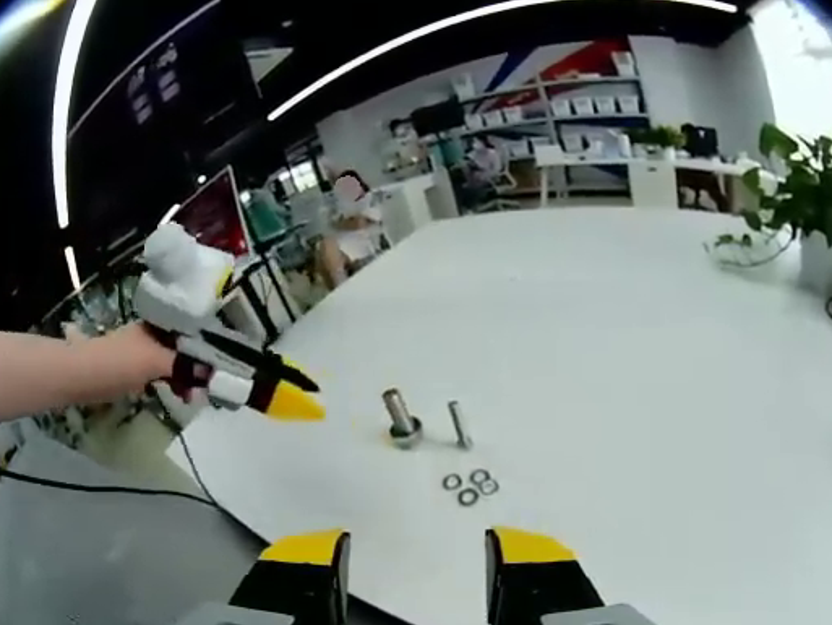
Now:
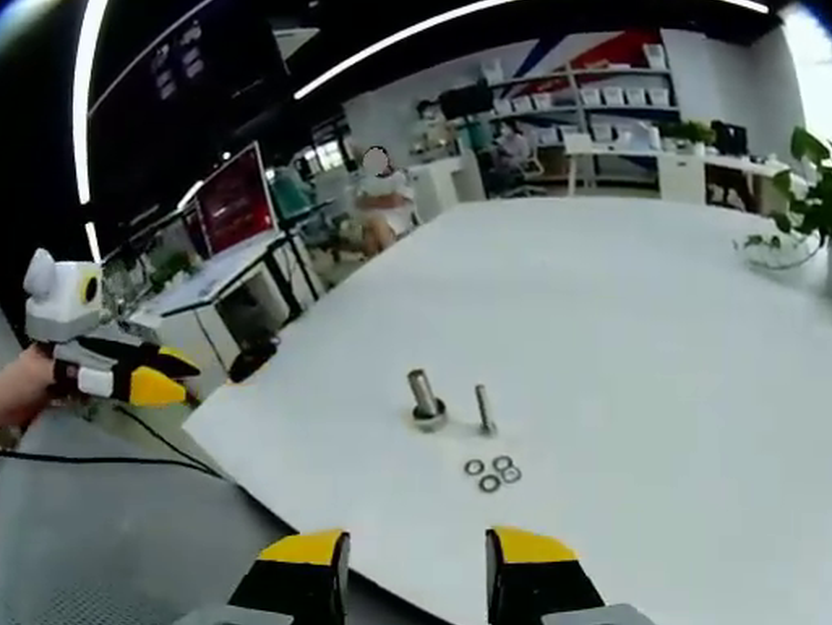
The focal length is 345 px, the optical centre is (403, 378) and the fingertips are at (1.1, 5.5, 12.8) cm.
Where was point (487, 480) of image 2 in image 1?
[465, 494]
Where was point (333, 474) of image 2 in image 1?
[314, 495]
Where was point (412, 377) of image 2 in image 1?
[387, 396]
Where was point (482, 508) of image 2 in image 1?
[462, 522]
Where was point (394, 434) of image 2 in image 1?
[372, 453]
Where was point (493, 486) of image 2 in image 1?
[472, 499]
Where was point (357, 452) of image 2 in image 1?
[337, 472]
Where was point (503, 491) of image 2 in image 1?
[481, 503]
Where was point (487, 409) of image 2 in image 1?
[462, 425]
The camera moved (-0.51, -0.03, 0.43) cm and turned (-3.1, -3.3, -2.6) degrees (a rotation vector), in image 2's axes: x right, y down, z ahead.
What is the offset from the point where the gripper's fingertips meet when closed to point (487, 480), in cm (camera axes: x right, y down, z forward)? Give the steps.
In image 1: (465, 494)
Lens distortion: small
Without the rotation = (465, 494) rotated by (3.1, 3.3, 2.6) degrees = (480, 478)
Shift in x = 480 − 487 = -7 px, too small to triangulate
Depth by eye ≈ 29.3 cm
Right of the camera ≈ 7.5 cm
Down from the camera ≈ 9.1 cm
From the fingertips = (right, down, depth) − fingertips = (7.5, 9.1, 29.3) − (1.1, 5.5, 12.8) = (6.4, 3.6, 16.5) cm
Between the fingers? no
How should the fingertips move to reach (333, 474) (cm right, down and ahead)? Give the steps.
In image 1: (314, 495)
Lens distortion: small
Without the rotation = (314, 495) rotated by (3.1, 3.3, 2.6) degrees = (332, 470)
Shift in y = 470 − 474 = -4 px, too small to triangulate
Depth by eye ≈ 35.5 cm
Right of the camera ≈ -7.6 cm
Down from the camera ≈ 10.3 cm
From the fingertips = (right, down, depth) − fingertips = (-7.6, 10.3, 35.5) − (1.1, 5.5, 12.8) = (-8.7, 4.8, 22.7) cm
Between the fingers? no
